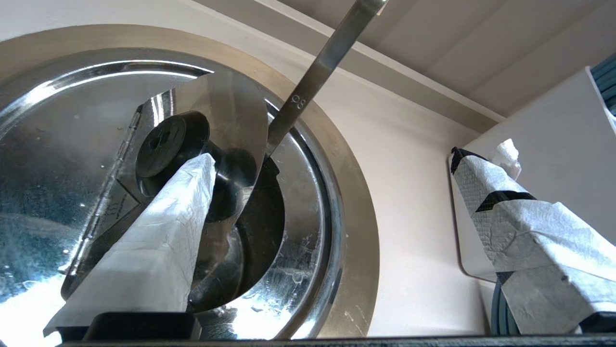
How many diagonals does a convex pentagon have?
A convex pentagon has five diagonals.

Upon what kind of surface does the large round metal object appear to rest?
The large round metal object is on a pale, off-white surface.

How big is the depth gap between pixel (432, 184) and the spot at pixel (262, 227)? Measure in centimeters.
~10.9 centimeters.

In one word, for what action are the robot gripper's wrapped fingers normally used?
Grasping

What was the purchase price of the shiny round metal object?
The price of the shiny round metal object cannot be determined from the photo.

